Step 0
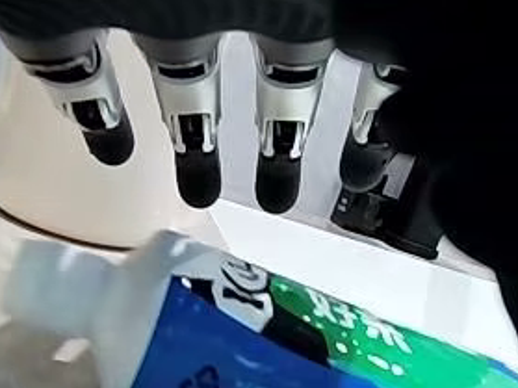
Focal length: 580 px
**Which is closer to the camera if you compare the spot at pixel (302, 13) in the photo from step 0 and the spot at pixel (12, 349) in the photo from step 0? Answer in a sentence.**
The spot at pixel (302, 13) in the photo from step 0 sits closer.

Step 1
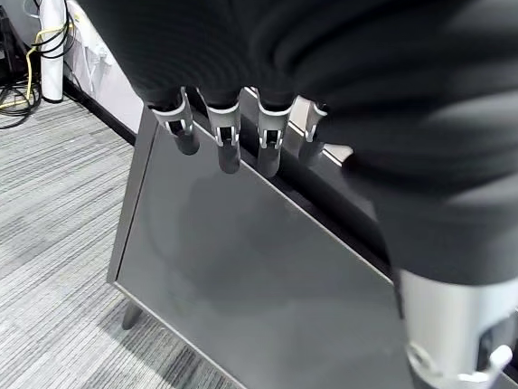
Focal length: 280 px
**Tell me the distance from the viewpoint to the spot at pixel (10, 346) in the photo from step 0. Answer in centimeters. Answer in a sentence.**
Its depth is about 12.5 cm.

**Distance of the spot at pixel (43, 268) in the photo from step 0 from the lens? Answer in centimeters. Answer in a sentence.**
I'd estimate 10.8 cm.

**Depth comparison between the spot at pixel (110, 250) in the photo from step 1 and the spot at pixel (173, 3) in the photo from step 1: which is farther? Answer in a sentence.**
The more distant is the spot at pixel (110, 250) in the photo from step 1.

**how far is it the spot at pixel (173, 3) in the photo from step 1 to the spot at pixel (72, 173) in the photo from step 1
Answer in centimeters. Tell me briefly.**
Roughly 86.2 cm in a straight line.

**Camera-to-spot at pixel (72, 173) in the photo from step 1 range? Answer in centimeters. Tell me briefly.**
Depth: 76.7 cm.

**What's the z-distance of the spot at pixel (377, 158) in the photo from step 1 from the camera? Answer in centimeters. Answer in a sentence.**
I'd say 6.5 cm.

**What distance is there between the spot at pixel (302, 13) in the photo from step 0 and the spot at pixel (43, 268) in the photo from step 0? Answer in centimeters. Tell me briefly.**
Looks like 6.7 cm.

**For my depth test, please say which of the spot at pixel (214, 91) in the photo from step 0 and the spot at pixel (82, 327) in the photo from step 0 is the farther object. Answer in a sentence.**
The spot at pixel (214, 91) in the photo from step 0 is the farther one.

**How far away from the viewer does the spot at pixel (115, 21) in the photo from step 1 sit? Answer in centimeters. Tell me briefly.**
6.6 cm, roughly.

